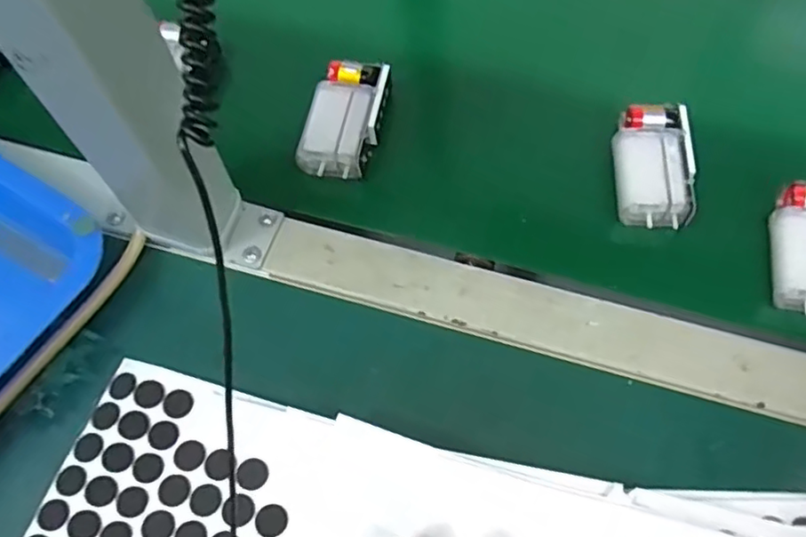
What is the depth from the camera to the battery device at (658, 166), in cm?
36.6
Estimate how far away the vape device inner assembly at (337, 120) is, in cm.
37.7
